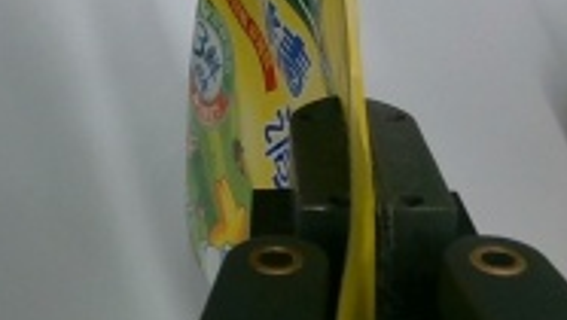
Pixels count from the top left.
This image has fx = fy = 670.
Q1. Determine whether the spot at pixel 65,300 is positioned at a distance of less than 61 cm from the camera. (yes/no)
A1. yes

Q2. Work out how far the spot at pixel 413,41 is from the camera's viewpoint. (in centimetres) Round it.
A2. 30

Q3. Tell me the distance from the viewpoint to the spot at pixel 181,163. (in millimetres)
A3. 279

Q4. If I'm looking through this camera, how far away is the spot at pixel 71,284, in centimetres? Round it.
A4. 26

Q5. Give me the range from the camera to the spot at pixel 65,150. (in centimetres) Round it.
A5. 28

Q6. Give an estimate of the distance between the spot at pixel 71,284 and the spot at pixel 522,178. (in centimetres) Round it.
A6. 19

